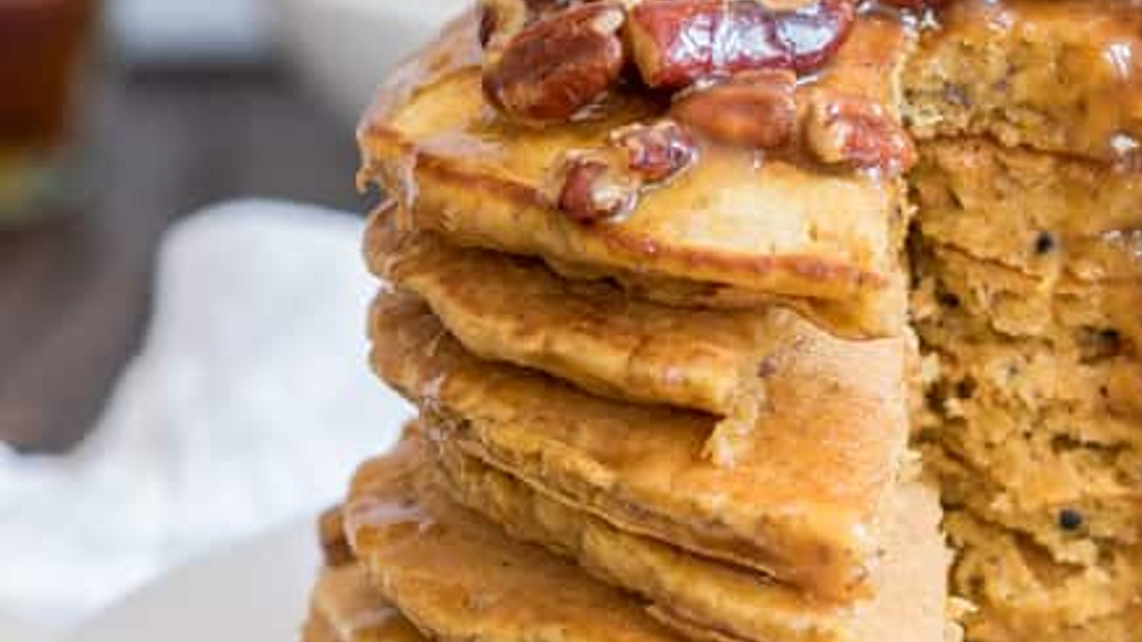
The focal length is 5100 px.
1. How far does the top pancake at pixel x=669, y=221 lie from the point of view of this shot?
around 53.0 centimetres
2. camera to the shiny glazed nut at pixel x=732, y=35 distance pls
around 54.8 centimetres
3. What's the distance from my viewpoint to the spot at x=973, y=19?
around 57.0 centimetres
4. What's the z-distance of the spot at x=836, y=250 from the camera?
around 53.1 centimetres
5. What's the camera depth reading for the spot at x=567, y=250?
around 53.6 centimetres
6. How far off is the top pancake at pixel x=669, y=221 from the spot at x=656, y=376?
around 1.7 centimetres
